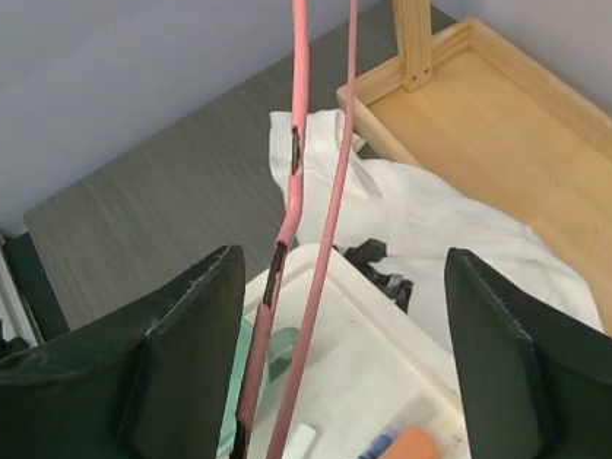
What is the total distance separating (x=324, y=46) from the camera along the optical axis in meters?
0.91

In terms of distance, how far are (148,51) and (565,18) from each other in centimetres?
56.0

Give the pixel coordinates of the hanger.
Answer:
(298, 100)

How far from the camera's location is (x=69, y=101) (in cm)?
79.0

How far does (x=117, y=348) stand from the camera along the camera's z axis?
8.2cm

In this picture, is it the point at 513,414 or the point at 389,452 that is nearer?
the point at 513,414

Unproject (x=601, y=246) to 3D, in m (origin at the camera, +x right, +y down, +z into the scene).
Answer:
(0.334, 0.020, 0.624)

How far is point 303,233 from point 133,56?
0.35m

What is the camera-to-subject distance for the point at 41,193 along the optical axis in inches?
34.13

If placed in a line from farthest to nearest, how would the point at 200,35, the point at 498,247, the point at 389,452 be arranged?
1. the point at 200,35
2. the point at 498,247
3. the point at 389,452

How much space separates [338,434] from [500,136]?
510mm

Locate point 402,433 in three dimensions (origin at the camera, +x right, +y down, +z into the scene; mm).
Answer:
(56, 116, 332)

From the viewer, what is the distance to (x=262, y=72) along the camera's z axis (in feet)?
2.96

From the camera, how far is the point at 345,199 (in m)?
0.70

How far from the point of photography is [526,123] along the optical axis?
28.92 inches

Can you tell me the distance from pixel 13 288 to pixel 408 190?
52.5cm

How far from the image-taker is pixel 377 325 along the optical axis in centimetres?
37.6

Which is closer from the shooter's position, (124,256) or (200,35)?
(124,256)
